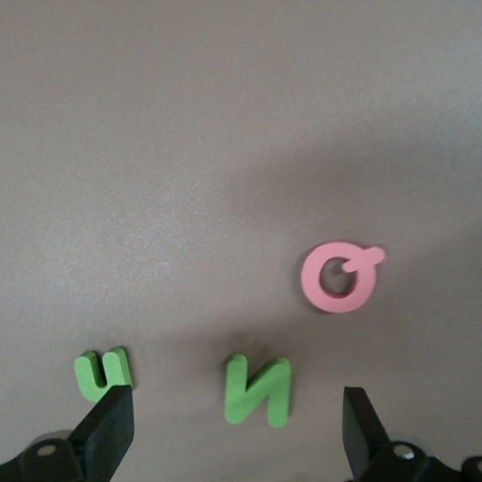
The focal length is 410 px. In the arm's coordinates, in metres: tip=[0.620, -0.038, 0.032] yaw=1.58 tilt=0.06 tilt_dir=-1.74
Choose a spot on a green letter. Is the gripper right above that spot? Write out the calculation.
Green letter: at (270, 384)
Where the gripper would land: (244, 385)
Offset right in the picture ≈ 0.012 m
Offset up in the picture ≈ 0.001 m
Picture right, in the arm's axes = (cos(yaw), sin(yaw)) = (cos(1.58), sin(1.58)) = (-0.009, 1.000)
Picture up, in the arm's axes = (-sin(yaw), cos(yaw)) = (-1.000, -0.009)
Move = offset right × picture right + offset up × picture up = 0.012 × (-0.009, 1.000) + 0.001 × (-1.000, -0.009) = (-0.001, 0.012) m
Target = tip + move = (0.620, -0.038) + (-0.001, 0.012) = (0.619, -0.026) m
Length of the move = √((-0.001)² + 0.012²) = 0.012 m
Lined up (within 0.02 m)? 0.012 < 0.02, so yes
